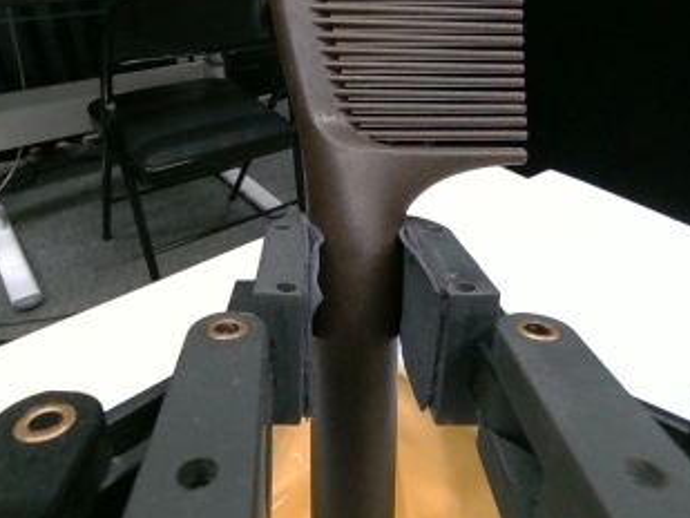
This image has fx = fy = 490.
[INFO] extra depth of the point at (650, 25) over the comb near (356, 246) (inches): 31.8
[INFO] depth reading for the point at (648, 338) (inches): 13.1
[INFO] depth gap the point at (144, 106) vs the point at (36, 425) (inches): 42.9
